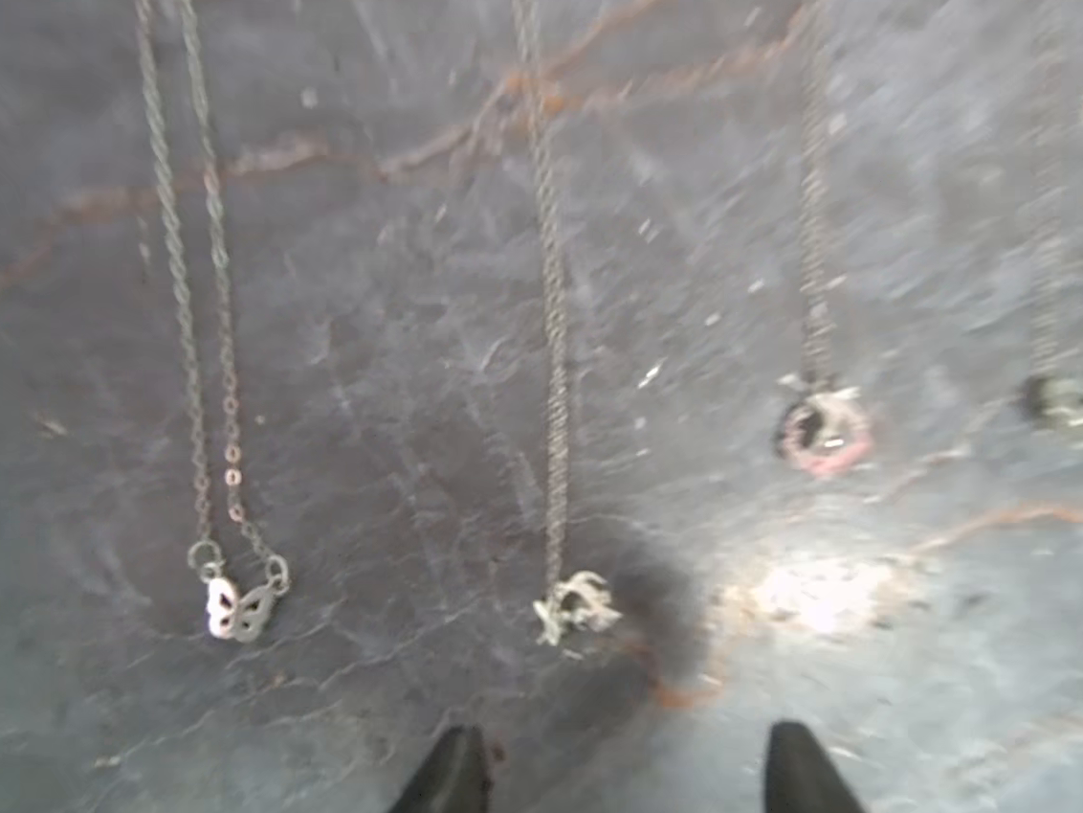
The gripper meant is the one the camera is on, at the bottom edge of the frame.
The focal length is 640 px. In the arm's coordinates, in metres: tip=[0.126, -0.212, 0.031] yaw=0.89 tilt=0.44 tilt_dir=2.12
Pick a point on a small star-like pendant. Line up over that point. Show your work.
Small star-like pendant: at (575, 612)
Spot straight below the gripper: (592, 697)
Offset right in the image ≈ -0.003 m
Offset up in the image ≈ 0.015 m
Image right, in the arm's axes = (cos(yaw), sin(yaw)) = (cos(0.89), sin(0.89)) = (0.629, 0.777)
Image up, in the arm's axes = (-sin(yaw), cos(yaw)) = (-0.777, 0.629)
Move = offset right · image right + offset up · image up = -0.003 · (0.629, 0.777) + 0.015 · (-0.777, 0.629) = (-0.014, 0.007) m
Goal = tip + move = (0.126, -0.212) + (-0.014, 0.007) = (0.112, -0.205) m
Length of the move = √((-0.014)² + 0.007²) = 0.016 m
Already lined up (within 0.02 m)? 0.016 < 0.02, so yes
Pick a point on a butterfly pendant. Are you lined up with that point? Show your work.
Butterfly pendant: at (240, 612)
Spot straight below the gripper: (592, 697)
Offset right in the image ≈ -0.059 m
Offset up in the image ≈ 0.018 m
Image right, in the arm's axes = (cos(yaw), sin(yaw)) = (cos(0.89), sin(0.89)) = (0.629, 0.777)
Image up, in the arm's axes = (-sin(yaw), cos(yaw)) = (-0.777, 0.629)
Move = offset right · image right + offset up · image up = -0.059 · (0.629, 0.777) + 0.018 · (-0.777, 0.629) = (-0.051, -0.035) m
Goal = tip + move = (0.126, -0.212) + (-0.051, -0.035) = (0.075, -0.247) m
Length of the move = √((-0.051)² + (-0.035)²) = 0.062 m
Lined up (within 0.02 m)? 0.062 ≥ 0.02, so no
